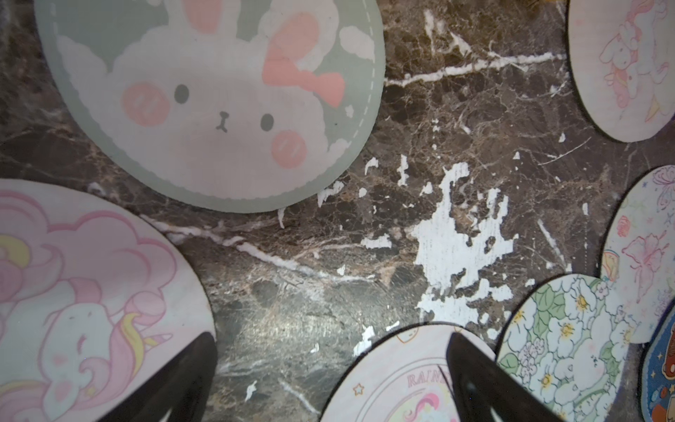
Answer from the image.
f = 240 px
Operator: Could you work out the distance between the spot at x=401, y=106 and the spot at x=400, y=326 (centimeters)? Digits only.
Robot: 14.9
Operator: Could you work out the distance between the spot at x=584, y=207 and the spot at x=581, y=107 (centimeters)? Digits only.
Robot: 8.4
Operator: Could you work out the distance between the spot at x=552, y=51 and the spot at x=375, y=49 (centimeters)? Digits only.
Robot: 15.9
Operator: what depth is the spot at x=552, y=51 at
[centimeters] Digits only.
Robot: 19.4
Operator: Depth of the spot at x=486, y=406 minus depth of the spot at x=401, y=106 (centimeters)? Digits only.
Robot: -8.9
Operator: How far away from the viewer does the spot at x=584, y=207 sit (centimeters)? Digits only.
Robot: 21.7
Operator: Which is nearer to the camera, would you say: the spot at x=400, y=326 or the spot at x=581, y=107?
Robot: spot at x=400, y=326
